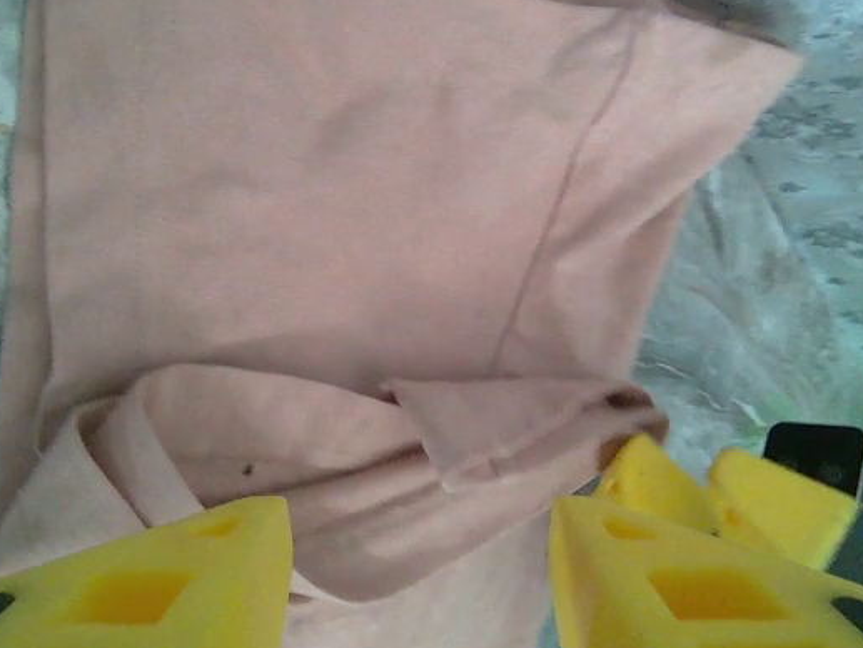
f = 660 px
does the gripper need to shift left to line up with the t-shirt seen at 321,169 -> yes
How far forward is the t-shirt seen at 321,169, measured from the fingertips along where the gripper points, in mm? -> 120
